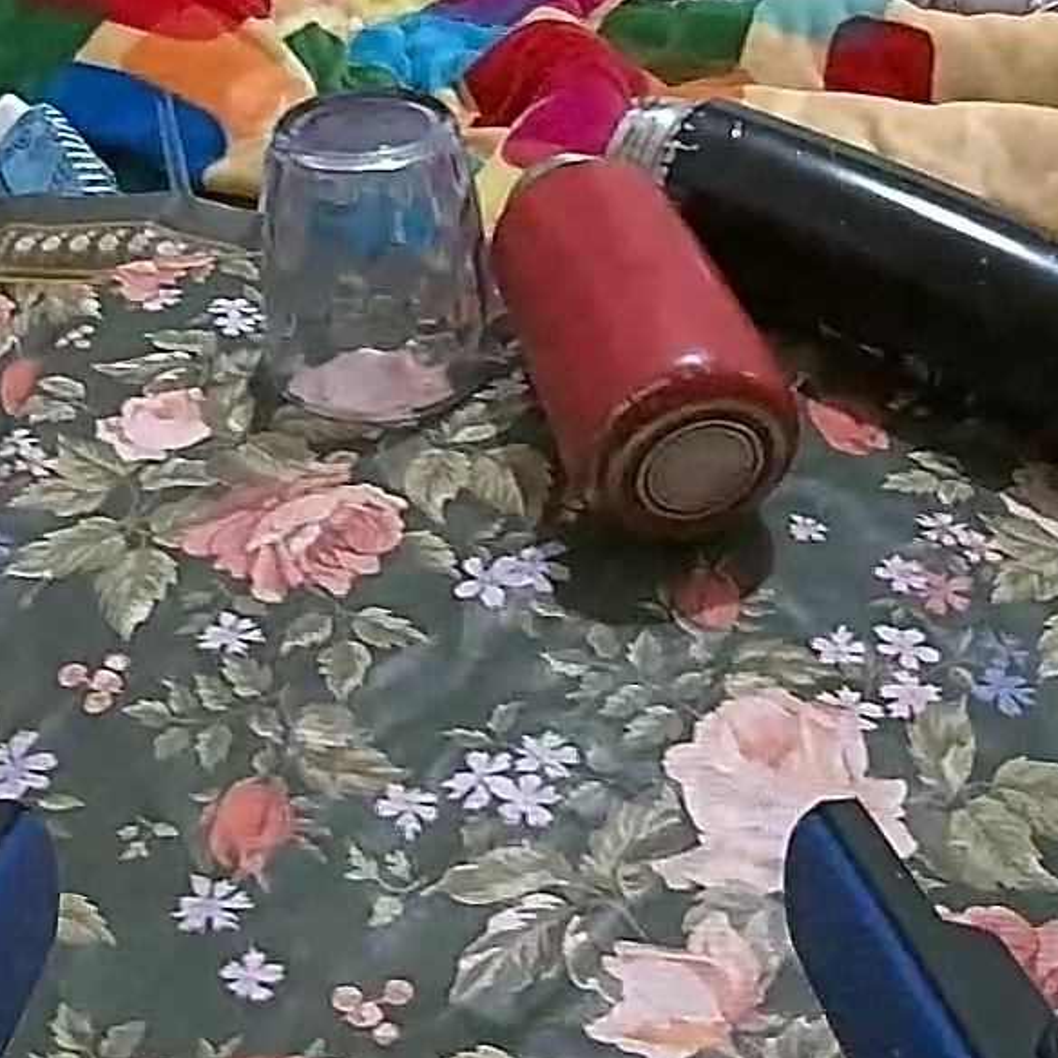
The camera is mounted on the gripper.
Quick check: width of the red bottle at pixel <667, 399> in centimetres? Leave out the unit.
5.5
